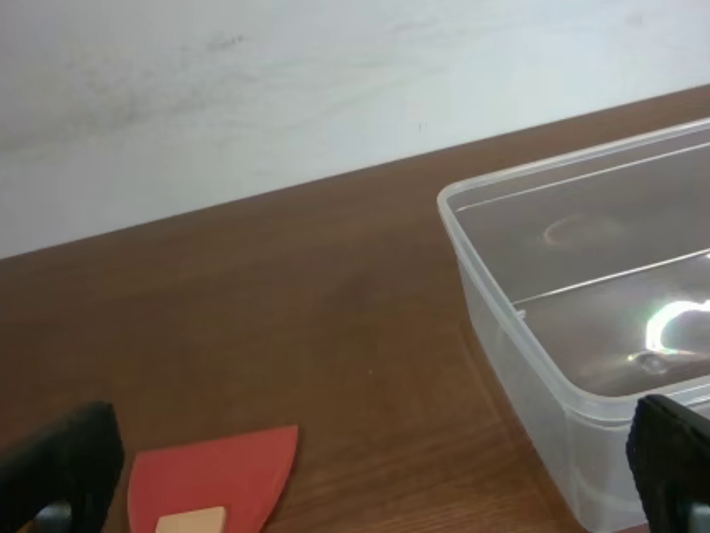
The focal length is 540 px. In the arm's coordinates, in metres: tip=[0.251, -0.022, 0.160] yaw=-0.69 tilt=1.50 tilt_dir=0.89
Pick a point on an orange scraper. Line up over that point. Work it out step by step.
Orange scraper: at (206, 485)
Where the gripper would land: below the picture
Gap right in the picture ≈ -0.123 m
Gap up in the picture ≈ 0.113 m
Picture right, in the arm's axes = (cos(yaw), sin(yaw)) = (cos(-0.69), sin(-0.69)) = (0.771, -0.637)
Picture up, in the arm's axes = (-sin(yaw), cos(yaw)) = (0.637, 0.771)
Move = gap right × picture right + gap up × picture up = -0.123 × (0.771, -0.637) + 0.113 × (0.637, 0.771) = (-0.023, 0.165) m
Target = tip + move = (0.251, -0.022) + (-0.023, 0.165) = (0.228, 0.143) m
Length of the move = √((-0.023)² + 0.165²) = 0.167 m
Lined up already (within 0.02 m)? 0.167 ≥ 0.02, so no
